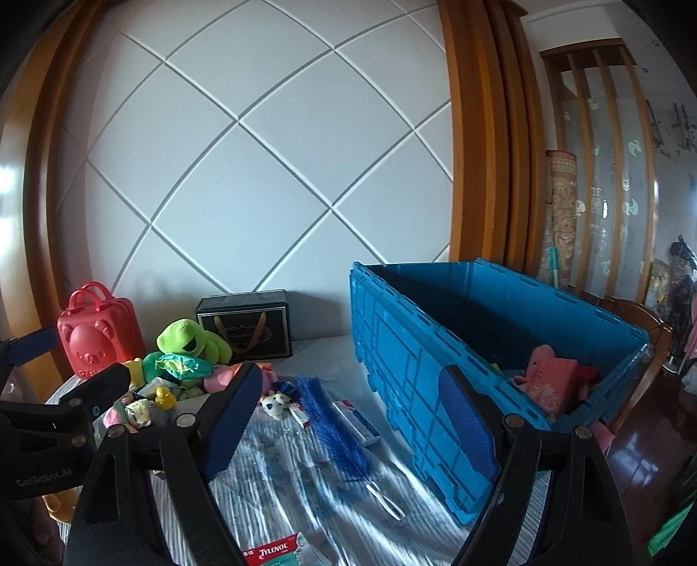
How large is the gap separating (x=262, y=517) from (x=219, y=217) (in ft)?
2.560

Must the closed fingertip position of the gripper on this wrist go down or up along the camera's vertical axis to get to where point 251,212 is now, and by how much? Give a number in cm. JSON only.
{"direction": "up", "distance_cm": 28.9}

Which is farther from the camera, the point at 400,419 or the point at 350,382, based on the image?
the point at 350,382

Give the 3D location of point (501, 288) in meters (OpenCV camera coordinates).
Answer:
(0.414, -0.016, 0.644)

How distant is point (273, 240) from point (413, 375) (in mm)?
627

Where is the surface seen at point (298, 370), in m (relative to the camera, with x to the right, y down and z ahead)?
(-0.144, 0.217, 0.739)

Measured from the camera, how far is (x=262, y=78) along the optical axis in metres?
0.615

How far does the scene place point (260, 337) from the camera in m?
0.747

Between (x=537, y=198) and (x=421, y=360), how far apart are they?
3.374ft

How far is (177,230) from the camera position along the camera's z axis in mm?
703

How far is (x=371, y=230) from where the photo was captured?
0.889 m

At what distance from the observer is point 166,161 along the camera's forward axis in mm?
619

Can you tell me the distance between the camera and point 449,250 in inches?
36.78

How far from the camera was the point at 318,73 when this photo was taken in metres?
0.657

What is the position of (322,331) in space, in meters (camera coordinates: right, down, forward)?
(-0.092, 0.134, 0.952)

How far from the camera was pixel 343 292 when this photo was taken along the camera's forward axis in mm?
930

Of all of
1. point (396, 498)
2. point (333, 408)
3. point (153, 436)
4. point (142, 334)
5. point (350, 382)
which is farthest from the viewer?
point (142, 334)

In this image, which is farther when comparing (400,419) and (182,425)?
(400,419)

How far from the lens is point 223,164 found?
2.243 ft

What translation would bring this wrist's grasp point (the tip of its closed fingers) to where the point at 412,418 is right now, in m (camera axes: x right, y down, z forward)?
(0.093, 0.144, 0.227)

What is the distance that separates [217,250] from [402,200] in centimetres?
64.0

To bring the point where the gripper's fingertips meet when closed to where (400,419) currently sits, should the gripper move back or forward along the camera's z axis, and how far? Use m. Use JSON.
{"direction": "forward", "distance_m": 0.269}

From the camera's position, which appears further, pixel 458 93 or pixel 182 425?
pixel 458 93

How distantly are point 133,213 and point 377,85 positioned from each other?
0.927 meters

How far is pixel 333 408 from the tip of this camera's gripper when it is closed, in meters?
0.488

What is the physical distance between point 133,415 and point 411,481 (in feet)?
1.905

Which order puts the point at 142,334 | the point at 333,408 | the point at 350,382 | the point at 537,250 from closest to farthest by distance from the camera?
the point at 333,408 < the point at 350,382 < the point at 142,334 < the point at 537,250
